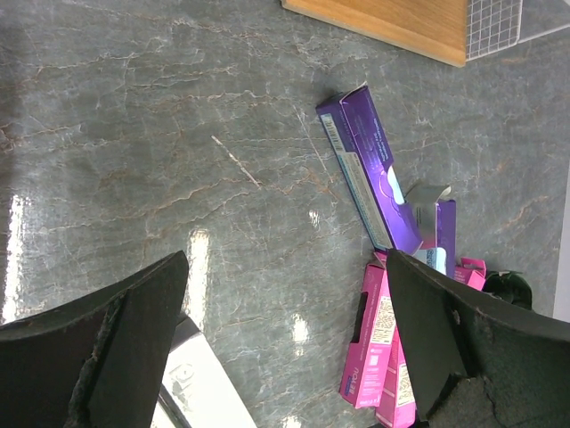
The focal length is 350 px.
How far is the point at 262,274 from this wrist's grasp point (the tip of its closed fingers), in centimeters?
20.5

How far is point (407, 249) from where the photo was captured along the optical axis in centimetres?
38.8

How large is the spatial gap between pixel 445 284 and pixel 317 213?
11.00 inches

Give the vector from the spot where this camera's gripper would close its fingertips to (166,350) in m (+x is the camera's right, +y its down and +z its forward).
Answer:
(-0.043, 0.030, -0.024)

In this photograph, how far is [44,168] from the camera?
0.817ft

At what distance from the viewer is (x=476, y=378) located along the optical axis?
0.256ft

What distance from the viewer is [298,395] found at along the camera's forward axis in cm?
38.3

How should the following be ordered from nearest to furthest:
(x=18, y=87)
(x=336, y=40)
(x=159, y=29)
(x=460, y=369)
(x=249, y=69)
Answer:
(x=460, y=369) < (x=18, y=87) < (x=159, y=29) < (x=249, y=69) < (x=336, y=40)

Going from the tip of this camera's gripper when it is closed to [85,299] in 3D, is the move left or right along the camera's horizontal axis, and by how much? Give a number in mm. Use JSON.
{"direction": "left", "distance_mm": 54}

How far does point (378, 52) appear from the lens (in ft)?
1.344

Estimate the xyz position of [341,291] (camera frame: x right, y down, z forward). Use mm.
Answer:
(60, 88, 405)

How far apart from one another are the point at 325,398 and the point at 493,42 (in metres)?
0.488

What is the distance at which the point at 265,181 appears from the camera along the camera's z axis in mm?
343

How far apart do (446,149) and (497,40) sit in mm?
145

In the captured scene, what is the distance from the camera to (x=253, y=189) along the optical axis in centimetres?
33.7

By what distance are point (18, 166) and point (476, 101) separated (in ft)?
1.855

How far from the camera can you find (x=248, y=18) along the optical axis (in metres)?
0.321

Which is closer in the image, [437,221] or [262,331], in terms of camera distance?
[262,331]

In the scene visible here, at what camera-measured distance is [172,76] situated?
0.290 meters

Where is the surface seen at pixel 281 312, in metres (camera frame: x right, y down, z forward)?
(-0.009, 0.101, 0.364)

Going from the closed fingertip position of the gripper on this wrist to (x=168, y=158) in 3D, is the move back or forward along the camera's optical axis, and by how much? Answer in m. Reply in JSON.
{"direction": "forward", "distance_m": 0.144}

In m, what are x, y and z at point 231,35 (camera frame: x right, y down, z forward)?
(-0.053, -0.163, 0.314)

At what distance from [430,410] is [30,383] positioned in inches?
4.02

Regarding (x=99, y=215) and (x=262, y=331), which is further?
(x=262, y=331)

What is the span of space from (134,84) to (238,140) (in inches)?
3.82

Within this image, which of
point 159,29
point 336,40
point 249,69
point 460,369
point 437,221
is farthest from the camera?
point 437,221

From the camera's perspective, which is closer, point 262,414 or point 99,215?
point 99,215
